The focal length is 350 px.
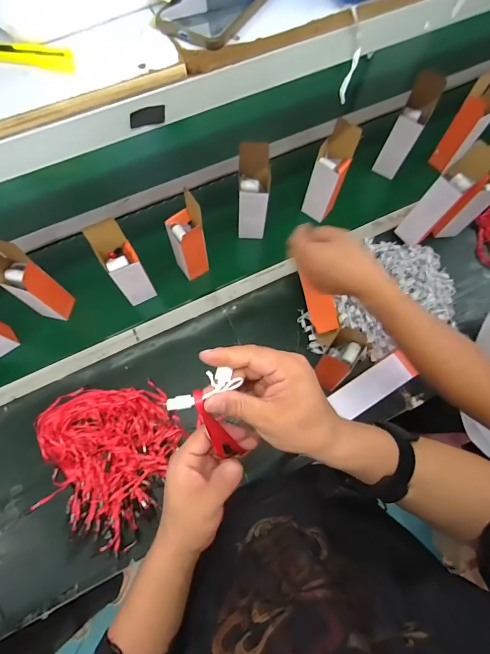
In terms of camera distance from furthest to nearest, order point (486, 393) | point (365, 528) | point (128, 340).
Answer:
point (128, 340) > point (486, 393) > point (365, 528)

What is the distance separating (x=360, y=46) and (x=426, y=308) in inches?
22.12

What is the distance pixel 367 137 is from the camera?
37.19 inches

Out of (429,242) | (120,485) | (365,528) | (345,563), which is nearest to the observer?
(345,563)

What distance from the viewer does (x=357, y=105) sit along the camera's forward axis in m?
1.466

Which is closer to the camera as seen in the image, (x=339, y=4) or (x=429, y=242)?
(x=339, y=4)

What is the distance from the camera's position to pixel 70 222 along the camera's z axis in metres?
0.871

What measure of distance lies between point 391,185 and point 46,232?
0.927 m

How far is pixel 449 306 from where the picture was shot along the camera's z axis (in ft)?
2.664

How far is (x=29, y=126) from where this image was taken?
32.0 cm

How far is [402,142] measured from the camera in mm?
896

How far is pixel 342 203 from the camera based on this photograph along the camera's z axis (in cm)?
106.6

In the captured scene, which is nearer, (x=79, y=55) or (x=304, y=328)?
(x=79, y=55)

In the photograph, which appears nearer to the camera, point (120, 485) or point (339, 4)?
point (339, 4)

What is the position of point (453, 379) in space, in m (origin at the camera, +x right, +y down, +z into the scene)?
(0.257, 0.065, 0.429)

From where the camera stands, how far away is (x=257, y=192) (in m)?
0.765

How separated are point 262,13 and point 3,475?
894 millimetres

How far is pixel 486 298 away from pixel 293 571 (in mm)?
801

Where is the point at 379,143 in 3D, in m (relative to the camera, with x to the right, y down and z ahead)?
(0.359, -0.490, 0.934)

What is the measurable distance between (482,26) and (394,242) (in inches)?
39.30

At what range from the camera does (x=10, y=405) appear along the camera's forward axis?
2.474 feet

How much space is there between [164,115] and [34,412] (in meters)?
0.669

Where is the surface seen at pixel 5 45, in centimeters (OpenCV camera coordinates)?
(-22.6, -26.6, 32.9)
